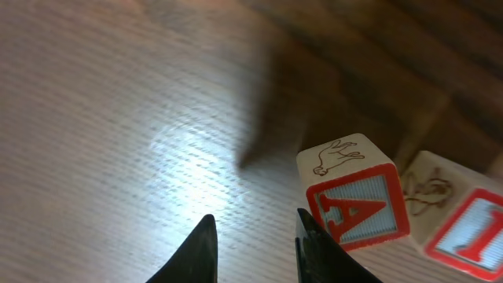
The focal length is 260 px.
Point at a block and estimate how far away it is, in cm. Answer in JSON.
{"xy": [350, 178], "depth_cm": 8.0}
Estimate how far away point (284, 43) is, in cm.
9.7
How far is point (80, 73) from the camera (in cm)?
10.7
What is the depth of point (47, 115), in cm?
11.5
